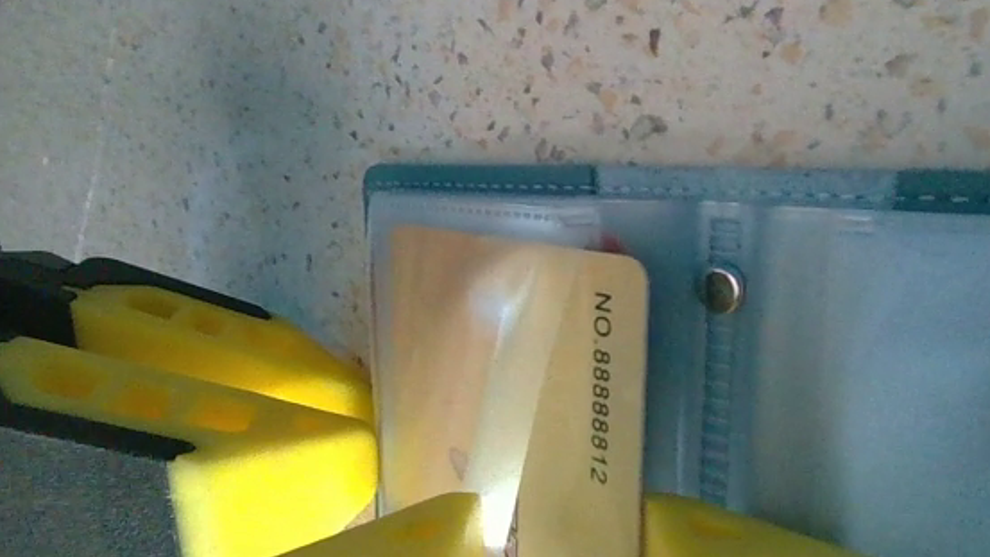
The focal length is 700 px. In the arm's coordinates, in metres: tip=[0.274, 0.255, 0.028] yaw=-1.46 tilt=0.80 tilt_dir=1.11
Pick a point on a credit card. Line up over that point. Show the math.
Credit card: at (584, 423)
Going straight down, the gripper lands at: (577, 518)
Offset right in the picture ≈ 0.001 m
Offset up in the picture ≈ 0.013 m
Picture right, in the arm's axes = (cos(yaw), sin(yaw)) = (cos(-1.46), sin(-1.46)) = (0.111, -0.994)
Picture up, in the arm's axes = (-sin(yaw), cos(yaw)) = (0.994, 0.111)
Move = offset right × picture right + offset up × picture up = 0.001 × (0.111, -0.994) + 0.013 × (0.994, 0.111) = (0.013, 0.000) m
Target = tip + move = (0.274, 0.255) + (0.013, 0.000) = (0.287, 0.255) m
Distance to move = √(0.013² + 0.000²) = 0.013 m
Lined up already (within 0.02 m)? 0.013 < 0.02, so yes
